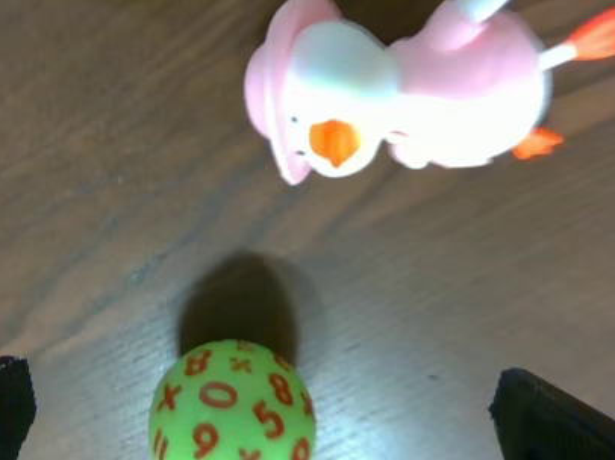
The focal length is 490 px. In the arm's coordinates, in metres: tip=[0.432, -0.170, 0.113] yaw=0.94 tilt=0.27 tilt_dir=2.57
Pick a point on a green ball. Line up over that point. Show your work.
Green ball: pixel (231, 413)
Spot straight below the gripper: (264, 254)
Offset right in the image ≈ -0.011 m
Offset up in the image ≈ -0.044 m
Image right, in the arm's axes = (cos(yaw), sin(yaw)) = (cos(0.94), sin(0.94)) = (0.590, 0.808)
Image up, in the arm's axes = (-sin(yaw), cos(yaw)) = (-0.808, 0.590)
Move = offset right × image right + offset up × image up = -0.011 × (0.590, 0.808) + (-0.044) × (-0.808, 0.590) = (0.029, -0.035) m
New position = tip + move = (0.432, -0.170) + (0.029, -0.035) = (0.461, -0.205) m
Distance to move = √(0.029² + (-0.035)²) = 0.045 m
Lined up before the move (within 0.02 m)? 0.045 ≥ 0.02, so no
